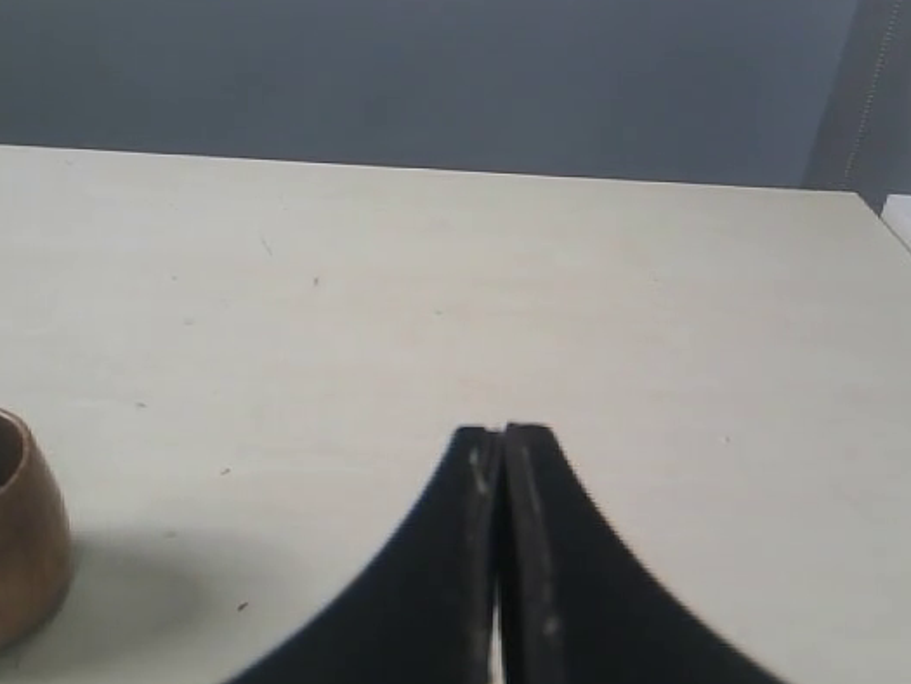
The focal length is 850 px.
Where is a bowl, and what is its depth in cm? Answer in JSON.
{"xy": [13, 532], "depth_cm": 30.2}
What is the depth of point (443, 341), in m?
0.515
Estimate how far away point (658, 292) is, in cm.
58.1
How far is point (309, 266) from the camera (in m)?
0.573
